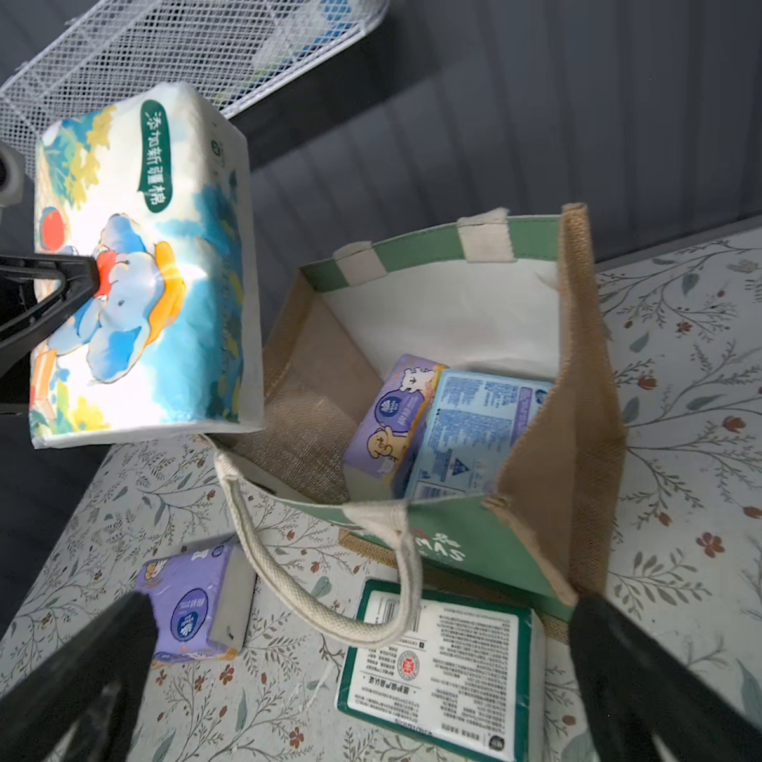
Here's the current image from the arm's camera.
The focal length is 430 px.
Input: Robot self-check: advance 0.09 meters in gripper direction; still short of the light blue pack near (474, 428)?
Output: yes
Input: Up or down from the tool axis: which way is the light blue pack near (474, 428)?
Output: down
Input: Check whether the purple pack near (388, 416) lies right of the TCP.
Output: yes
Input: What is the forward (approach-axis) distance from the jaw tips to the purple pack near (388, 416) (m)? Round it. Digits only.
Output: 0.27
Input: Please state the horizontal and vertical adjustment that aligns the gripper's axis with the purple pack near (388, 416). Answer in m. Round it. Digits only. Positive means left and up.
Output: [-0.02, -0.12]
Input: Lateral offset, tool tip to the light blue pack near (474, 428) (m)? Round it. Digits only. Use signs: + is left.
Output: -0.08
